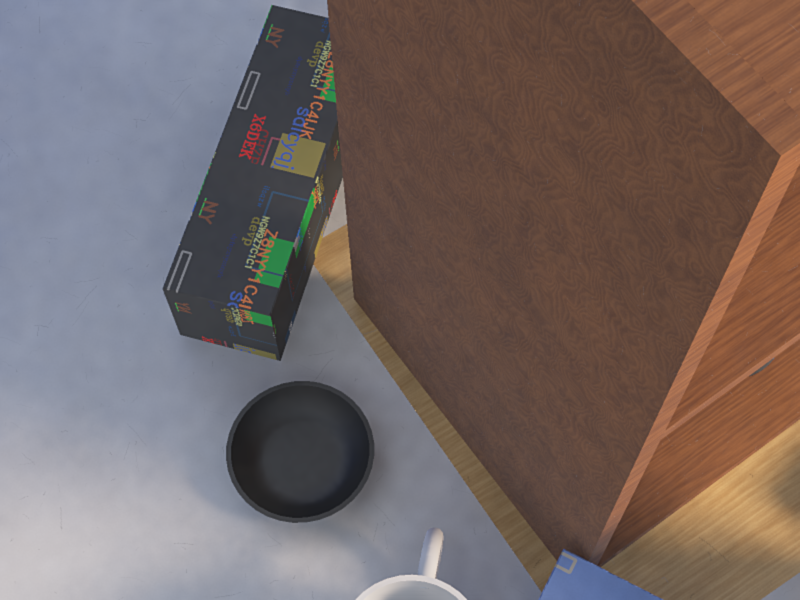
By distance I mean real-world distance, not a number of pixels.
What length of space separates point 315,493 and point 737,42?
0.524 metres

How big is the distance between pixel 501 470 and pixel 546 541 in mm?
51

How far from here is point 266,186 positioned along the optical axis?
0.866 meters

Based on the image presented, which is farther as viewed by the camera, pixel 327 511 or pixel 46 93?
pixel 46 93

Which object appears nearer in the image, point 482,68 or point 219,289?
point 482,68

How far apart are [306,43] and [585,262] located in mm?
425

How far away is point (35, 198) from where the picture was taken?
3.105 feet

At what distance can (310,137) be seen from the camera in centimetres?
88.0

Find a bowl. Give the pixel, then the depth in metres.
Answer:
(300, 451), 0.867 metres

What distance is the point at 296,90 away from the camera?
0.895m

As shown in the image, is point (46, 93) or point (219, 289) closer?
point (219, 289)

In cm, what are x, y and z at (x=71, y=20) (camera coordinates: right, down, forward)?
(-23.5, -20.0, 100.6)

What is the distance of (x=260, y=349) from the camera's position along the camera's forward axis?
886 mm

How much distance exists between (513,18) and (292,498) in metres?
0.454

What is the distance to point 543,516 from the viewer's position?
2.654ft

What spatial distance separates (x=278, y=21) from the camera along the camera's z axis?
91.6cm

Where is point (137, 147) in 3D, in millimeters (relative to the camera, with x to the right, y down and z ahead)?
(-180, -104, 962)

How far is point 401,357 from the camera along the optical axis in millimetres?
891
